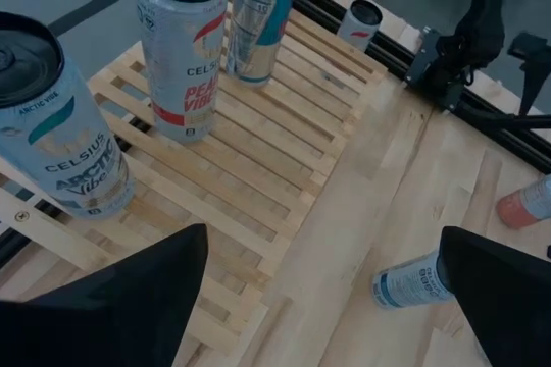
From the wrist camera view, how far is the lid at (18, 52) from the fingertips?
Something like 16.8 cm.
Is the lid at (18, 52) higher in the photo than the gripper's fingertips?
Yes.
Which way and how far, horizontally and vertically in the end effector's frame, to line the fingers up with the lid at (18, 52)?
The alignment correction needed for the lid at (18, 52) in the end effector's frame is 14.1 cm left and 6.2 cm up.
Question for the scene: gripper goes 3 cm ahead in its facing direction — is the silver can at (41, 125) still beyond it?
yes
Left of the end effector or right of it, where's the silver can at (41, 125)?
From what I can see, left.
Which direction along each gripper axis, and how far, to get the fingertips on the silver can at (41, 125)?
It's 13.5 cm left, 2.9 cm up and 5.9 cm forward.
